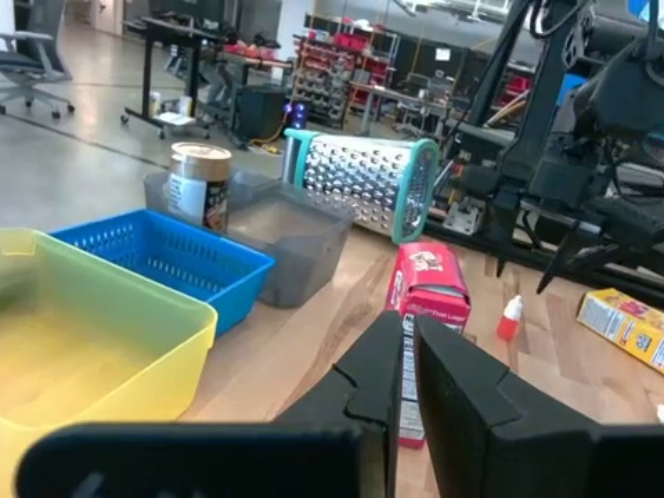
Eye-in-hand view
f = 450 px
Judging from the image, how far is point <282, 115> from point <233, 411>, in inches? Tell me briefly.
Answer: Straight-line distance, point <282, 115> to point <233, 411>: 153.4in.
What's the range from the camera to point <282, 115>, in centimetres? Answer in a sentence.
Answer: Seen from the camera, point <282, 115> lies at a depth of 399.9cm.
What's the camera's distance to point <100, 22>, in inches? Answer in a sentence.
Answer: From the viewpoint of this photo, point <100, 22> is 193.3in away.
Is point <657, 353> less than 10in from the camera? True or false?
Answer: false
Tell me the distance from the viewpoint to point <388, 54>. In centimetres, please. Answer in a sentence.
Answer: The camera sees point <388, 54> at a depth of 368.5cm.
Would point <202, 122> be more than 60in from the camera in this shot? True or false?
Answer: true
